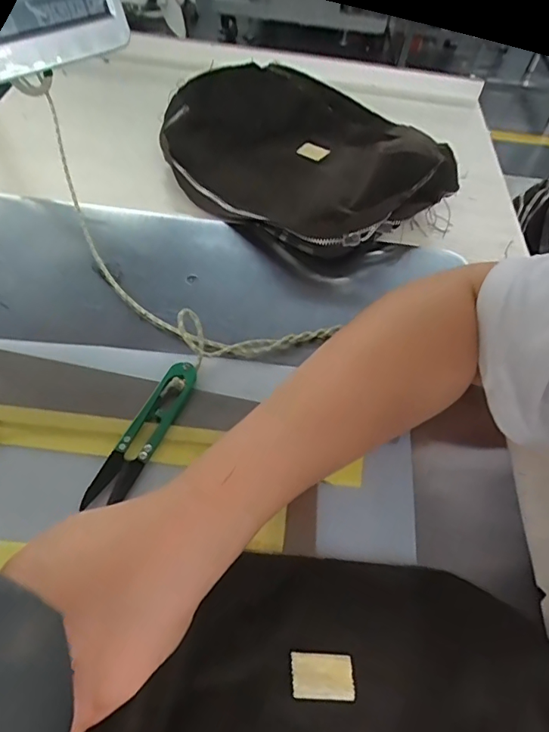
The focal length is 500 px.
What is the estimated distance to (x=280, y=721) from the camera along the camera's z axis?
223 millimetres

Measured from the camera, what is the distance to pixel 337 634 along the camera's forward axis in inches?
9.57

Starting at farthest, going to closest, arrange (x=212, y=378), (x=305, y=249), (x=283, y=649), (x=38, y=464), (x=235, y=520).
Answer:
1. (x=305, y=249)
2. (x=212, y=378)
3. (x=38, y=464)
4. (x=283, y=649)
5. (x=235, y=520)

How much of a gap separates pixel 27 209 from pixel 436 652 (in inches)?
16.51

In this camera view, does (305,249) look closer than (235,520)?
No

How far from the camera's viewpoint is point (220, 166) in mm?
479

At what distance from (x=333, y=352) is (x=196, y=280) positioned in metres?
0.158

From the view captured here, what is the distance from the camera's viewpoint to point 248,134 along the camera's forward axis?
47.9cm

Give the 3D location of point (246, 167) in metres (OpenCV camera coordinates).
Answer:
(-0.027, -0.190, 0.473)

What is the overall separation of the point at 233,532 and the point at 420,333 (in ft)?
0.490

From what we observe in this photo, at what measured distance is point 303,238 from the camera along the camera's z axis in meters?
0.398

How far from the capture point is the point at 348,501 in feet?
0.956

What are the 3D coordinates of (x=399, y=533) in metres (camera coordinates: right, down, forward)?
(0.071, 0.095, 0.282)

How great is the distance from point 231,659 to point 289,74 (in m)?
0.513

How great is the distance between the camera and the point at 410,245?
0.425 m

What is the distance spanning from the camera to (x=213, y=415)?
31.7cm

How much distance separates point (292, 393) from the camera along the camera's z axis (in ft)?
0.829

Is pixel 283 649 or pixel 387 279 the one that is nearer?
pixel 283 649

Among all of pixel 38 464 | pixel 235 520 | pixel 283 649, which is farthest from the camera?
pixel 38 464

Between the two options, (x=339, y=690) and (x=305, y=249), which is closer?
(x=339, y=690)

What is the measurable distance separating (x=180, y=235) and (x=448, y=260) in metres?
0.231

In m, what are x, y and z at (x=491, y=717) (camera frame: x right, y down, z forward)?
(0.096, 0.155, 0.219)

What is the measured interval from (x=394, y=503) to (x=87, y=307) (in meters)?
0.247
